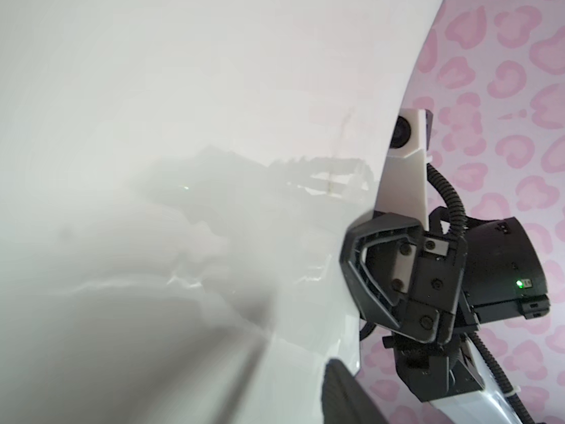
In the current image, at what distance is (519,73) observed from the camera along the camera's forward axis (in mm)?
649

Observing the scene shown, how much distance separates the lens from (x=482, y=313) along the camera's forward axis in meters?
0.31

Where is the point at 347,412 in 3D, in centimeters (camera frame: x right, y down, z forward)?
(1.3, 3.9, 8.0)

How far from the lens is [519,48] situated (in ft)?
2.09

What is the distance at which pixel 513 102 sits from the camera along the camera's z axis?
26.16 inches

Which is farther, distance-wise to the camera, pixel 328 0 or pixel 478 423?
pixel 478 423

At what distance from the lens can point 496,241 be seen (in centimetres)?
30.0

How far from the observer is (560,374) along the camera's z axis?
0.78 meters

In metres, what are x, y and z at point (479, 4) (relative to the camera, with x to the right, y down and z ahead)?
(0.335, -0.338, 0.628)

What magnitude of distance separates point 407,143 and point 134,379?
220 mm

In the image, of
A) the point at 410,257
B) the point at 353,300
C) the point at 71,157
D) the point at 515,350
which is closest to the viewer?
the point at 71,157

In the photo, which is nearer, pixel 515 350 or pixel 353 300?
pixel 353 300

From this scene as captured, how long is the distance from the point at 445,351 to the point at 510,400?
0.12 meters

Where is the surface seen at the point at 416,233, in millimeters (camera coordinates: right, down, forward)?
(82, 11, 235)

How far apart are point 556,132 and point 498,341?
0.40 meters

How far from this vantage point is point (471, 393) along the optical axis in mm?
343

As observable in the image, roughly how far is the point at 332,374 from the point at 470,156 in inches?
28.21

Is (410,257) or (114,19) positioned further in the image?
(410,257)

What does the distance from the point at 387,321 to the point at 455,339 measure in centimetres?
14.4

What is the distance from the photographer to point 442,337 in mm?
237

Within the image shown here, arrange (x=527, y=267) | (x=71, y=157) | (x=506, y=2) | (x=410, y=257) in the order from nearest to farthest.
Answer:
(x=71, y=157), (x=410, y=257), (x=527, y=267), (x=506, y=2)

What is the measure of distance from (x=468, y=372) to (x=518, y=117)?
1.670 ft

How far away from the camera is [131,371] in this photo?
0.08 metres
